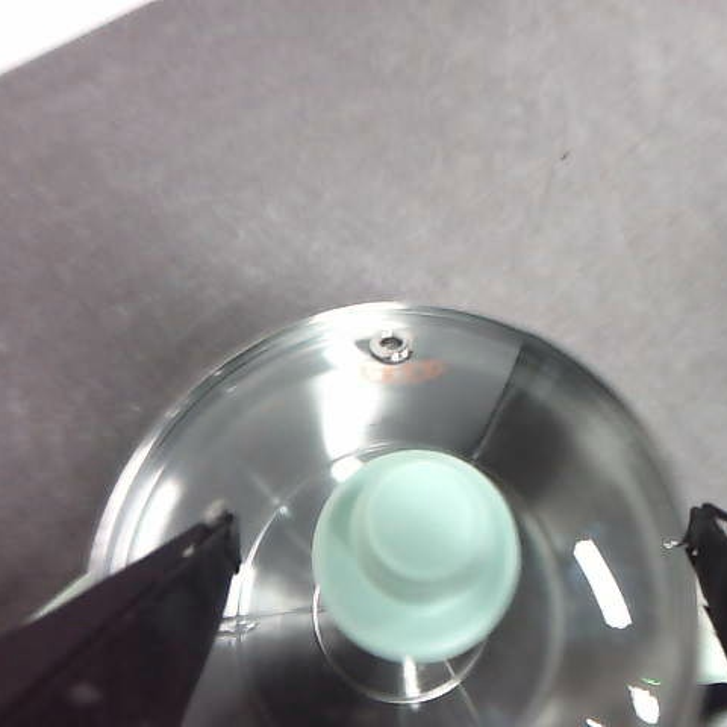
Q: What's the z-distance of the lid near (368, 405) from the camera, in inches? Number only.
A: 9.0
Q: For alignment with the lid near (368, 405), what lateral step should the arm take, in inches? Number only. Use signs: + is right.
A: -1.3
